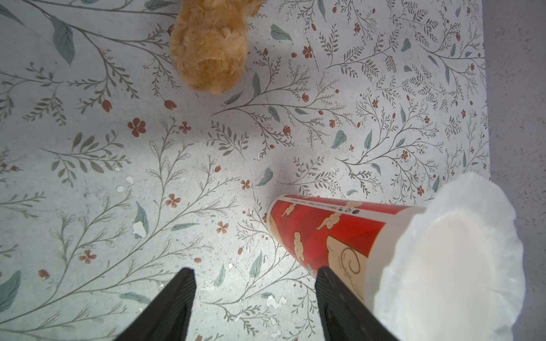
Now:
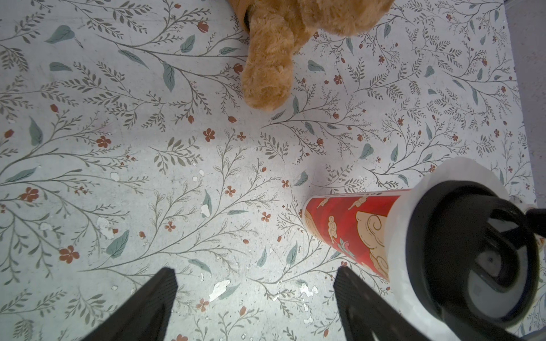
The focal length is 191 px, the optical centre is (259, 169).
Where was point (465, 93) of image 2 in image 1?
[439, 71]
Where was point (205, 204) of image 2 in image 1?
[138, 221]
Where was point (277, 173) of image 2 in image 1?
[235, 172]
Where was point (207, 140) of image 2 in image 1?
[135, 134]
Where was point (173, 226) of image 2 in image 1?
[93, 255]
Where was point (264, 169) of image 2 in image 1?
[217, 168]
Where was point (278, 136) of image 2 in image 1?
[235, 125]
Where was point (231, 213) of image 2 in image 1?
[176, 228]
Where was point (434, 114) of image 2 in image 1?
[409, 95]
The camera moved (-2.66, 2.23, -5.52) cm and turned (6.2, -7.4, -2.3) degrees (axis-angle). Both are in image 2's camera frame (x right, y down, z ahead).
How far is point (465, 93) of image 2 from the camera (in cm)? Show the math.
Match in image 1: (439, 71)
Lens distortion: small, but non-square pixels can throw off triangulation
Depth ≈ 38.1 cm
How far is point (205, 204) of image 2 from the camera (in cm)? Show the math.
Match in image 1: (138, 221)
Lens distortion: small
With the camera's turn undone = (138, 221) rotated by (-6.2, 7.4, 2.3) degrees = (165, 235)
Parallax in x = 165 − 205 = -40 px
Pixels from centre = 165 − 259 = -94 px
Depth = (focal length × move right − pixels from centre × move ahead) / parallax = (191 × (-2.66) − (-94) × (-5.52)) / (-40) = (-508.06 − 518.88) / (-40) = -1026.94 / (-40) = 25.7 cm
